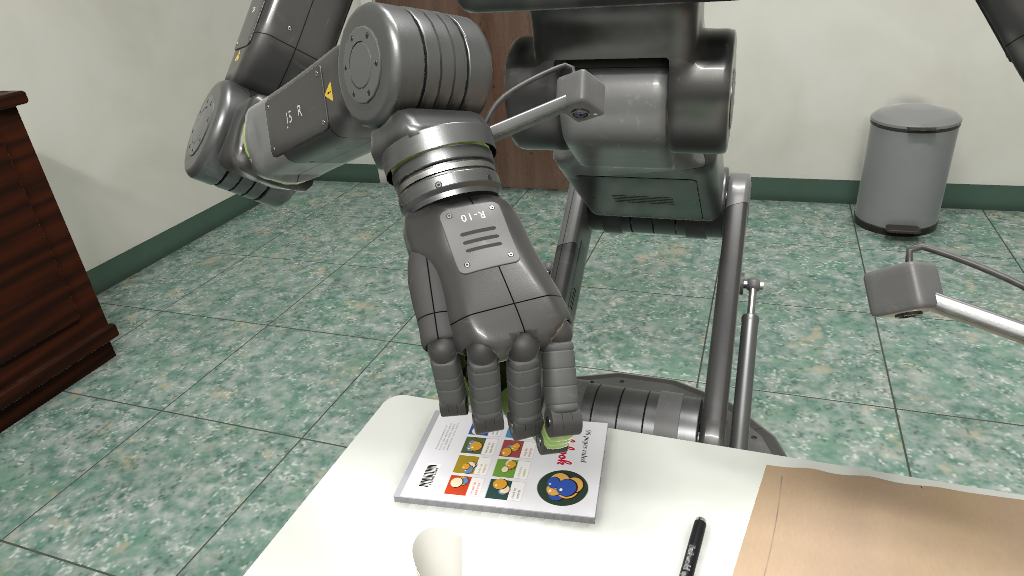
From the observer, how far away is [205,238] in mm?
2627

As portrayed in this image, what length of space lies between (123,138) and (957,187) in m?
2.856

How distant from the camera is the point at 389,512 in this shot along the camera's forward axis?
2.012ft

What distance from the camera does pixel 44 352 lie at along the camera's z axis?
5.512 feet

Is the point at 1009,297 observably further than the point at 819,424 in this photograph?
Yes

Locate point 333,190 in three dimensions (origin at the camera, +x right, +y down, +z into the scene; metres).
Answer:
(-0.809, -0.442, 3.025)

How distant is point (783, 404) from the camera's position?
1.467m

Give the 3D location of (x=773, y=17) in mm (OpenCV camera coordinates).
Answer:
(872, -901, 2224)

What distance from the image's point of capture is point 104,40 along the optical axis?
2.191m

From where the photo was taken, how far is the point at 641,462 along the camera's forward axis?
2.113ft

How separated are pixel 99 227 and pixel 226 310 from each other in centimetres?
58.7

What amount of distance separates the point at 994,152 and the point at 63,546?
2.771 metres

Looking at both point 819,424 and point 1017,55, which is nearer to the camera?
point 1017,55

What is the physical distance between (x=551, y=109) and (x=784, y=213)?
2.203 metres

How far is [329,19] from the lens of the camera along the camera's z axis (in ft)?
2.031

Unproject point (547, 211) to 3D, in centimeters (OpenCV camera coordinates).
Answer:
(13.8, -29.7, 258.9)

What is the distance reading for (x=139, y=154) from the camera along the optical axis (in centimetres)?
235.3

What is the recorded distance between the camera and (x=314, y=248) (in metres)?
2.451

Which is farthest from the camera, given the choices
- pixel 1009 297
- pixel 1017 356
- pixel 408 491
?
pixel 1009 297

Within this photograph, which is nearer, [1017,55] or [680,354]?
[1017,55]

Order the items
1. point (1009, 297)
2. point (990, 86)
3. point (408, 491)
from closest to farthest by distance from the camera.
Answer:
1. point (408, 491)
2. point (1009, 297)
3. point (990, 86)

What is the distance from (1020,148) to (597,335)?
158.2 centimetres

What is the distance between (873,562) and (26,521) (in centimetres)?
151.8
